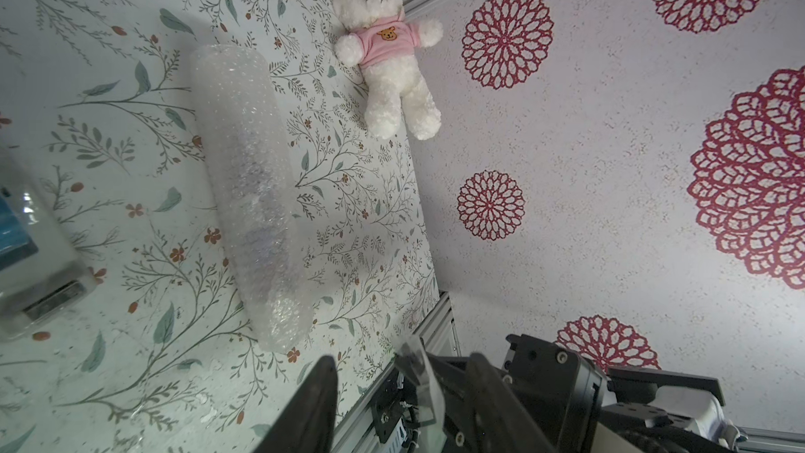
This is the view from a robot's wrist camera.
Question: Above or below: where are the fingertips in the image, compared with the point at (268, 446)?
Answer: The fingertips appear above the point at (268, 446) in the image.

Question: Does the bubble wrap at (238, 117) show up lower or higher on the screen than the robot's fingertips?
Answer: The bubble wrap at (238, 117) is higher in the image.

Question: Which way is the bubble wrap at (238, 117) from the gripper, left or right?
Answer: Left, as far as I can tell.

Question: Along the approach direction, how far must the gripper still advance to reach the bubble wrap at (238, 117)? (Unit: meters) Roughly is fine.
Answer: The bubble wrap at (238, 117): 0.23 meters.

